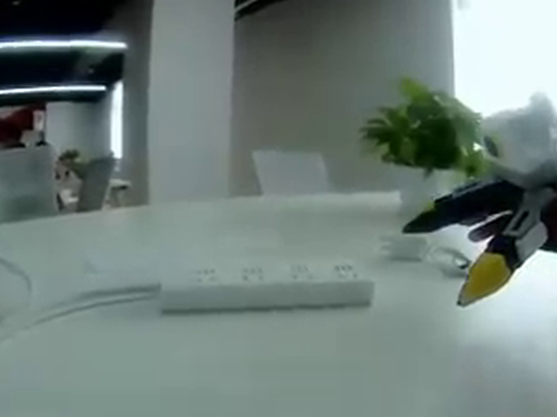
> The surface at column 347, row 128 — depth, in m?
Approximately 2.746 metres.
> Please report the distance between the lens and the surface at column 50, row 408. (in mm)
Its depth is about 165 millimetres.
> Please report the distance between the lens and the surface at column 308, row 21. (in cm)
Looks like 291.2 centimetres.
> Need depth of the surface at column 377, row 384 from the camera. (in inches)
8.8 inches from the camera.
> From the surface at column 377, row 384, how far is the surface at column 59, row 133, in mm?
That's roughly 4765 millimetres.
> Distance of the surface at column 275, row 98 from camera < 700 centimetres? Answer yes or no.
Yes
